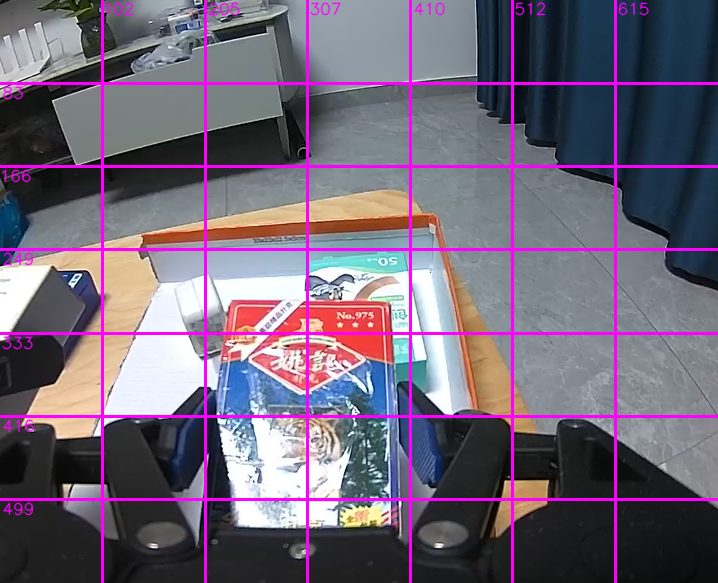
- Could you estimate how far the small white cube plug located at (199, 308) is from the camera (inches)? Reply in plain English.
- That's 11.2 inches.
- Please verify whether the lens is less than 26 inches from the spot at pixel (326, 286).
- yep
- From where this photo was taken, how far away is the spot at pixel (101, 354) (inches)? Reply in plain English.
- Around 12.5 inches.
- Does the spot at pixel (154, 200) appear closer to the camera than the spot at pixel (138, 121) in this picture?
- nope
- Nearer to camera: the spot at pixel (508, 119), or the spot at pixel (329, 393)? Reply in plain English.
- The spot at pixel (329, 393) is nearer.
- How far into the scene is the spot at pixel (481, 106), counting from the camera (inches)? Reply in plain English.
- Approximately 64.0 inches.
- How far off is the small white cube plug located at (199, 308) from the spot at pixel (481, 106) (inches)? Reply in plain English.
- That's roughly 62.9 inches.
